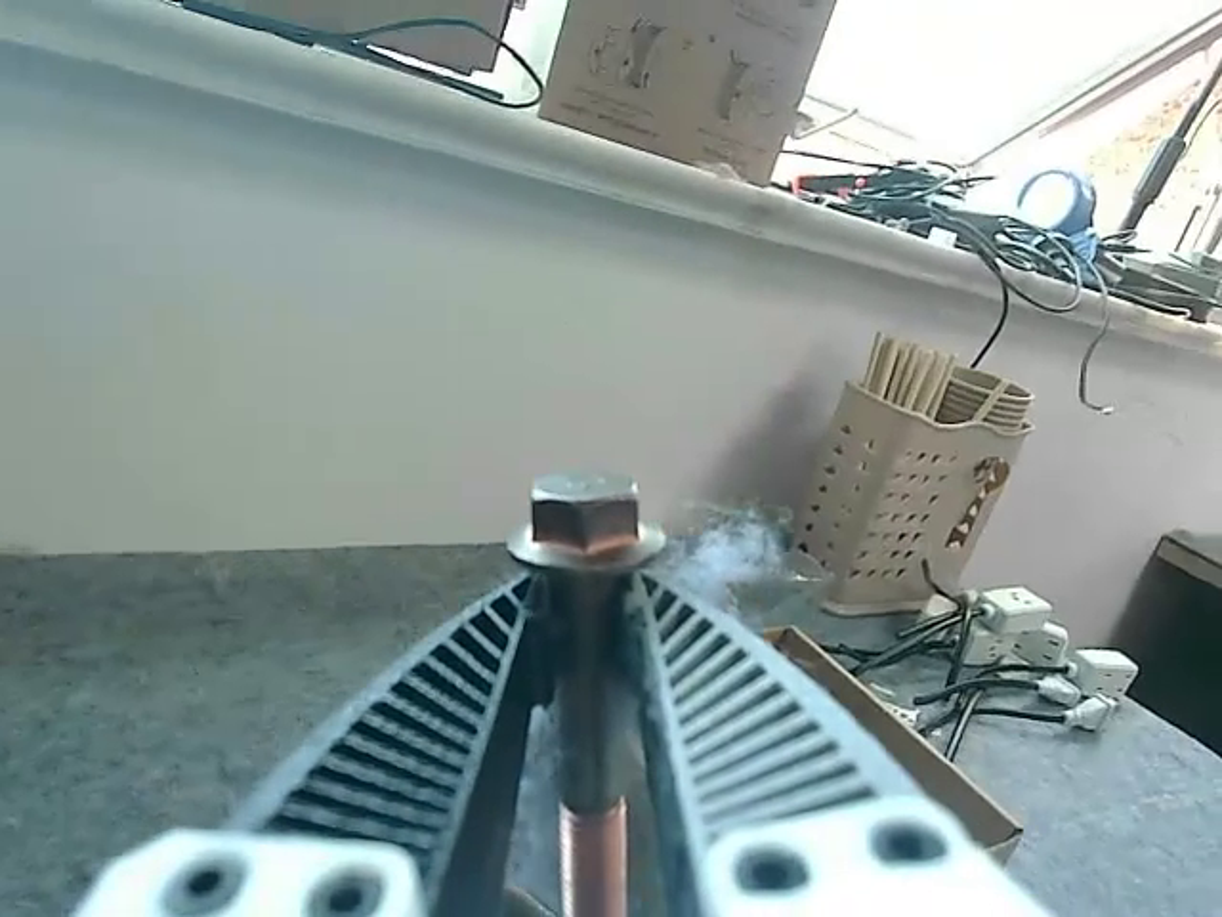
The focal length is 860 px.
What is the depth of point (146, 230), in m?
0.41
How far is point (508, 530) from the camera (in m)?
0.59
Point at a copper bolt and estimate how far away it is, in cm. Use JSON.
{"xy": [592, 839], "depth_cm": 12.2}
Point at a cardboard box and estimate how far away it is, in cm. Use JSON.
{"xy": [940, 778], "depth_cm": 39.6}
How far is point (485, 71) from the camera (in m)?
0.46
